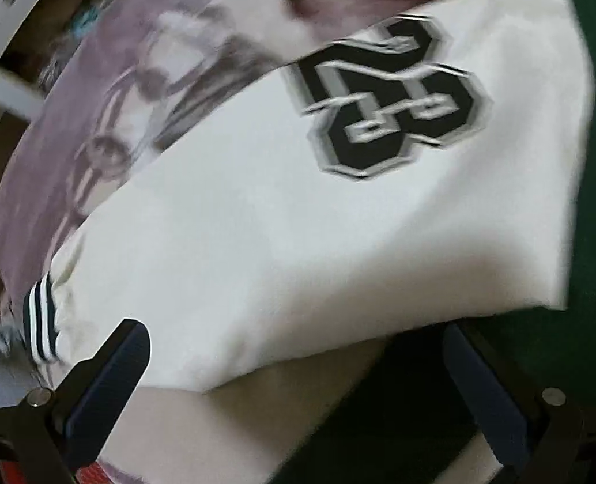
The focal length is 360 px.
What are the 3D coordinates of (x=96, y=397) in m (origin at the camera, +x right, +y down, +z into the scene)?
(-0.054, 0.043, 0.077)

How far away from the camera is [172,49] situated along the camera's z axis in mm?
322

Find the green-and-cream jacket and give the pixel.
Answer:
[351,241]

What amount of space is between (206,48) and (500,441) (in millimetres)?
365

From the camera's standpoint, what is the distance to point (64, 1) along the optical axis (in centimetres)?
76.0

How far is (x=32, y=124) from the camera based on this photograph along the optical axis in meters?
0.424

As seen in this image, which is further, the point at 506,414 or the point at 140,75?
the point at 140,75

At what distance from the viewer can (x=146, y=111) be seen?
313mm

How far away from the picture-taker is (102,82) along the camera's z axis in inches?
14.26

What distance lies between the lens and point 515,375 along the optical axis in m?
0.079

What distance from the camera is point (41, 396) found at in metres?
0.068

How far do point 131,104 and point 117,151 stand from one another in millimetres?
56

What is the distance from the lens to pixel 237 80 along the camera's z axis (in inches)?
10.70

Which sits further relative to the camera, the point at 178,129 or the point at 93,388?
the point at 178,129

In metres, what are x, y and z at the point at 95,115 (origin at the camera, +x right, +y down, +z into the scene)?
(-0.241, -0.146, 0.351)

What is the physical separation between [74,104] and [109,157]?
0.155 metres

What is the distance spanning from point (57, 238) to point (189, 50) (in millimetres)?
250

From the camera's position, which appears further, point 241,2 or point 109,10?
point 109,10
